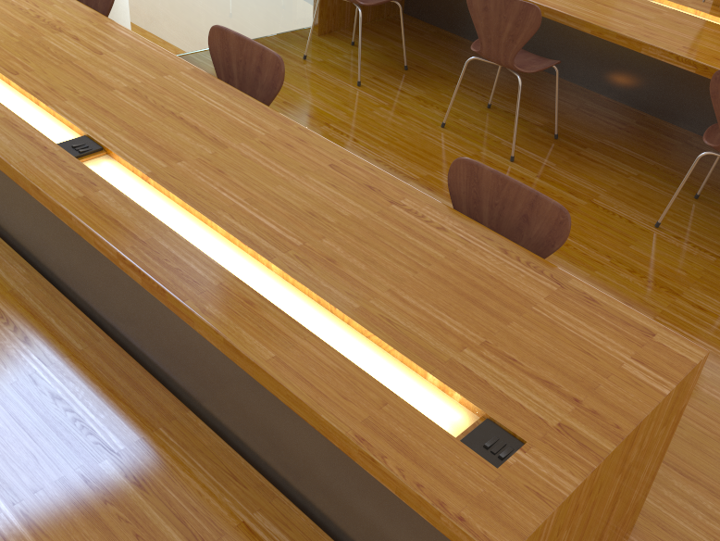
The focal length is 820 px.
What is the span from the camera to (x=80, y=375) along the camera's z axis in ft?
6.56

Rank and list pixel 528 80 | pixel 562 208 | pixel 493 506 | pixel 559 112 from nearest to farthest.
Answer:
pixel 493 506 < pixel 562 208 < pixel 559 112 < pixel 528 80

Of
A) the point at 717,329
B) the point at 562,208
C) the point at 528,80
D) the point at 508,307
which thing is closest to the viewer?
the point at 508,307

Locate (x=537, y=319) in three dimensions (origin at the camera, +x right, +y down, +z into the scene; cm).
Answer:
(39, 11, 180)

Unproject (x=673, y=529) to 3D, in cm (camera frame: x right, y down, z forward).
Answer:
(82, 67, 210)

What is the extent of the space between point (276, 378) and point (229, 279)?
0.33 metres

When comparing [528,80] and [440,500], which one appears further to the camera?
[528,80]

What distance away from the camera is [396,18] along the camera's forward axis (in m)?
5.02

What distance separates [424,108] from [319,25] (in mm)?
1020

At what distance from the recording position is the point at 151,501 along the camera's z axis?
1.72 metres

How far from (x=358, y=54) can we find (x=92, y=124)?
241cm

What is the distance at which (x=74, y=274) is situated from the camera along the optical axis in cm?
216

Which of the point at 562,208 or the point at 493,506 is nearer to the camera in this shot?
the point at 493,506

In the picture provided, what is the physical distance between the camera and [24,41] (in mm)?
2790

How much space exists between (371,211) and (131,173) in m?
0.65

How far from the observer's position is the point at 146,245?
192 centimetres

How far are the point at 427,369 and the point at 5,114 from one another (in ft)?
4.89

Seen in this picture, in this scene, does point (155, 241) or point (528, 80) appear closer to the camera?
point (155, 241)

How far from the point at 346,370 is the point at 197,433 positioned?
0.46m

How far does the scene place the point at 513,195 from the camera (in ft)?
6.96

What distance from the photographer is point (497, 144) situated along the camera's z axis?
3.78 meters

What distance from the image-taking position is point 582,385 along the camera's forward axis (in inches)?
64.5

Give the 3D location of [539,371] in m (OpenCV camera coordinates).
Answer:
(0.37, 0.21, 1.66)
